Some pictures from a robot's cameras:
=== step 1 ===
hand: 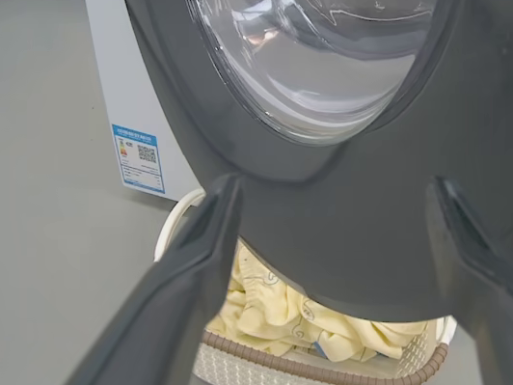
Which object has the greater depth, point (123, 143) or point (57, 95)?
point (57, 95)

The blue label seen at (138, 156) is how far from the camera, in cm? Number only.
66.5

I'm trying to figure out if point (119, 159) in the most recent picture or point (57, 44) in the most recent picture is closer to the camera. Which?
point (119, 159) in the most recent picture

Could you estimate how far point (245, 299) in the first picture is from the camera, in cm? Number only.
54.8

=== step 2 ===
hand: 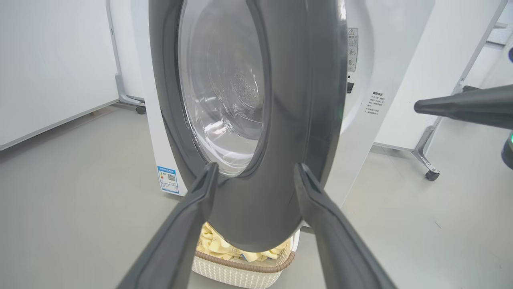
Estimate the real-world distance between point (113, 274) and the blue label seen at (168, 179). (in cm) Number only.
27.6

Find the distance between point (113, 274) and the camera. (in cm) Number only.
46.9

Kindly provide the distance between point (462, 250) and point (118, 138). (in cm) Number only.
151.7

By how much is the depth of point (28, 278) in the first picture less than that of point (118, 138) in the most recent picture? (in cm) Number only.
35.2

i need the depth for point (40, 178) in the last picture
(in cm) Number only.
70.2

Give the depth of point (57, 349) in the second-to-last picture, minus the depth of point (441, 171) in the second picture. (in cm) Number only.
-49.1

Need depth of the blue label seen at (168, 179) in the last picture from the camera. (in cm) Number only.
64.5

